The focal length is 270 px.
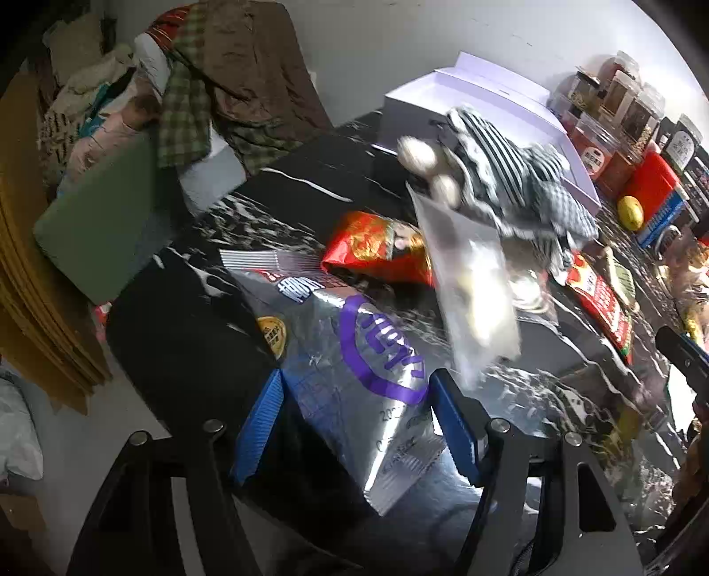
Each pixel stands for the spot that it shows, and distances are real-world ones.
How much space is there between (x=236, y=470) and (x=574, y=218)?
18.2 cm

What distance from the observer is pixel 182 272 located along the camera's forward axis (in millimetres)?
152

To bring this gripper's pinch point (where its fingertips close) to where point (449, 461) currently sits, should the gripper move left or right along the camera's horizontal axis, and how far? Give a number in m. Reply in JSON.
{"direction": "right", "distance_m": 0.049}

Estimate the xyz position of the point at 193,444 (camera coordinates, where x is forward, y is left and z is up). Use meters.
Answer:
(0.060, 0.046, -0.042)

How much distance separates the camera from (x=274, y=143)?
2.063ft

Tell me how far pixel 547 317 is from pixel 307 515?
7.68 inches

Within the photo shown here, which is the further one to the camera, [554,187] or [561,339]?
[561,339]

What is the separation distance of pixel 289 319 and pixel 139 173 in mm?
857

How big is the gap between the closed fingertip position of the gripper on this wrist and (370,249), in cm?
6.2

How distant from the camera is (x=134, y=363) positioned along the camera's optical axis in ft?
0.393

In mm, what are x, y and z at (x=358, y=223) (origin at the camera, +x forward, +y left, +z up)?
(145, -3, 42)

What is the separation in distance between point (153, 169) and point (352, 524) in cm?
93.8

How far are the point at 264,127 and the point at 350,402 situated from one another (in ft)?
2.436

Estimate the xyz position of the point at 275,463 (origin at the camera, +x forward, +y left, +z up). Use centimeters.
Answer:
(10.8, 3.7, -7.8)

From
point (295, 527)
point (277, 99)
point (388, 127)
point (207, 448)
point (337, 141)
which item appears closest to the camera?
point (207, 448)

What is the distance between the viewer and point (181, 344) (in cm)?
13.0

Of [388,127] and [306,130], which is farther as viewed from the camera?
[306,130]

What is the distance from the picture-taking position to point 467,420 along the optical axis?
0.244ft

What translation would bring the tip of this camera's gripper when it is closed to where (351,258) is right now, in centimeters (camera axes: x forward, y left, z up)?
(0.8, 0.1, 5.6)

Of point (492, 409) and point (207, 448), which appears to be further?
point (492, 409)

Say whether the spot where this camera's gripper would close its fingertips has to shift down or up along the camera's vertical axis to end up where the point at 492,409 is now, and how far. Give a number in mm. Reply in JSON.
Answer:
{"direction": "down", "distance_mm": 26}

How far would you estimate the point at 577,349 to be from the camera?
151 millimetres

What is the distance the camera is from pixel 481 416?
0.250 ft

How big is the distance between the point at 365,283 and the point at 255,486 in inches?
4.98

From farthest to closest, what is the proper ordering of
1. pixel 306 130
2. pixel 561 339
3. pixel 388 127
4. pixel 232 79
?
pixel 306 130, pixel 232 79, pixel 388 127, pixel 561 339

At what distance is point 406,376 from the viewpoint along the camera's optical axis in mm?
94

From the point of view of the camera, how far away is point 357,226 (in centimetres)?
14.4
